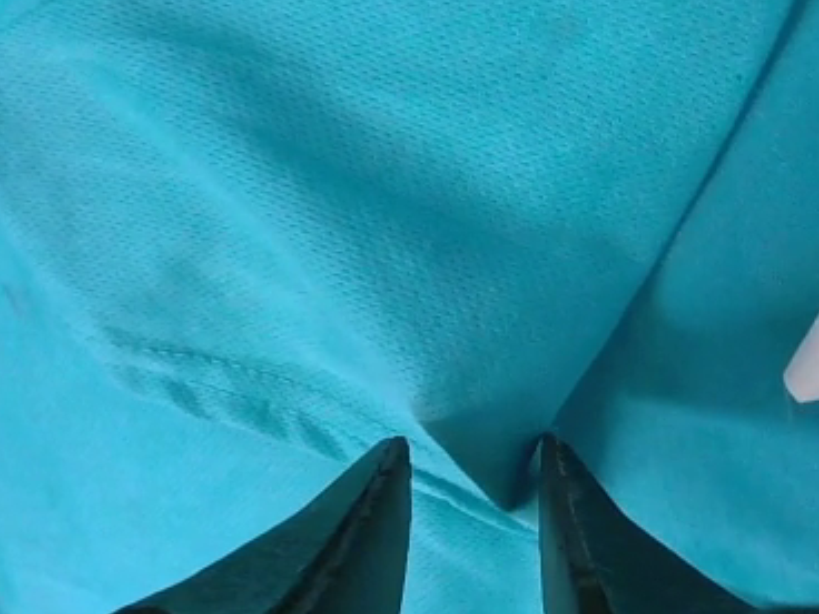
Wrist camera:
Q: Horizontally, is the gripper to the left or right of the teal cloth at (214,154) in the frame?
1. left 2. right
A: 2
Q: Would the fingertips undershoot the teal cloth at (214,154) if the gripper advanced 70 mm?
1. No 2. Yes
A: 1
